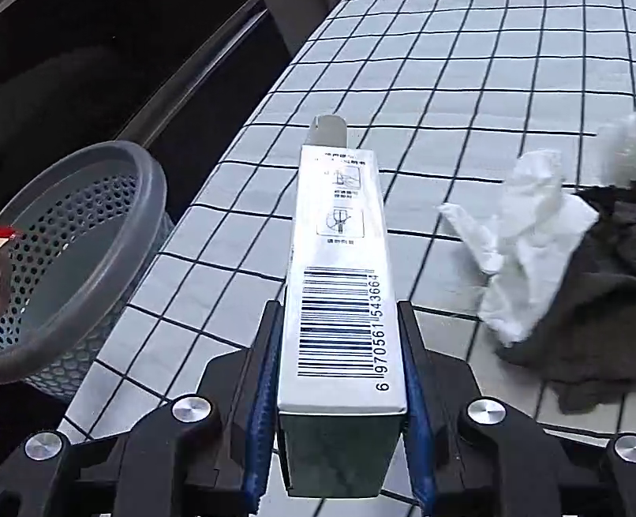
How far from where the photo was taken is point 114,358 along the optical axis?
11.88 inches

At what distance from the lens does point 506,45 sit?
1.174ft

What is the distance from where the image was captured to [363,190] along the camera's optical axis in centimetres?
13.5

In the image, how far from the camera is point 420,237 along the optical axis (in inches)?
10.77

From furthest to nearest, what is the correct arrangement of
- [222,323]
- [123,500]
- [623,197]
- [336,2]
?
[336,2]
[222,323]
[623,197]
[123,500]

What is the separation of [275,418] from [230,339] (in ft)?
0.628

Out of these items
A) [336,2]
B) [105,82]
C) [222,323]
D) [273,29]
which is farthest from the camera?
[336,2]

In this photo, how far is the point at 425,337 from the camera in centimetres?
23.6

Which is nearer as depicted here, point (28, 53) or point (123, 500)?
point (123, 500)

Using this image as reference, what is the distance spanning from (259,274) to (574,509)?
0.827 ft

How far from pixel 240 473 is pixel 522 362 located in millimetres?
165

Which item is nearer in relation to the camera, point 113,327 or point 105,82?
point 113,327

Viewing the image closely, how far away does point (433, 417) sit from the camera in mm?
80

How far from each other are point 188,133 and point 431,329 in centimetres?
61.8

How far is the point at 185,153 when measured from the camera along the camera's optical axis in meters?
0.749

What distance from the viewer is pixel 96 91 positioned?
1.910ft

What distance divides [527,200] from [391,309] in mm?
137

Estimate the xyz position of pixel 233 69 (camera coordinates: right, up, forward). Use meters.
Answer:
(-0.152, 0.329, 0.799)

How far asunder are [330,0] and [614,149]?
2.992 feet

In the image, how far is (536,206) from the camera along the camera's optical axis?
201mm

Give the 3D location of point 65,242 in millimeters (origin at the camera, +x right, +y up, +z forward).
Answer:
(-300, 13, 524)

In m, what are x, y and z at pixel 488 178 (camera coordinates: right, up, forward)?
(0.104, 0.047, 0.281)

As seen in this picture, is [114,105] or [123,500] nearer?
[123,500]
